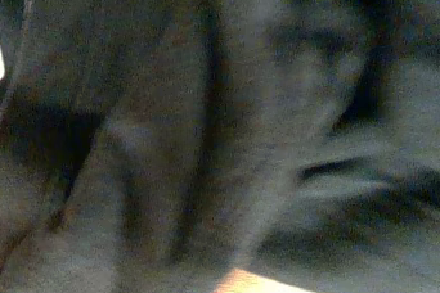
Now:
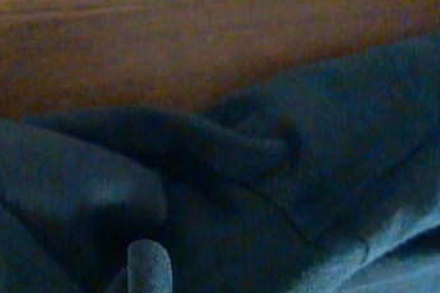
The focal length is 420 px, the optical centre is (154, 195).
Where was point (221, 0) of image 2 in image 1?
out of view
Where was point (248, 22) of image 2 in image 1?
out of view
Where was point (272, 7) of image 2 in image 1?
out of view
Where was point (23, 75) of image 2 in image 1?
out of view
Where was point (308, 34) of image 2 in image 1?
out of view
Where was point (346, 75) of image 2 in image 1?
out of view
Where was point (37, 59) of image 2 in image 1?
out of view
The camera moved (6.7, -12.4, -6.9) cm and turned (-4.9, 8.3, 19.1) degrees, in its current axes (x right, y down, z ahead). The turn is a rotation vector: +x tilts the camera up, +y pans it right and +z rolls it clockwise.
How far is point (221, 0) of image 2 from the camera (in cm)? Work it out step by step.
Match in image 1: out of view, so can't triangulate
Estimated depth ≈ 15.3 cm
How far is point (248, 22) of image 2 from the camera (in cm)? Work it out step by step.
Match in image 1: out of view, so can't triangulate
Estimated depth ≈ 15.8 cm
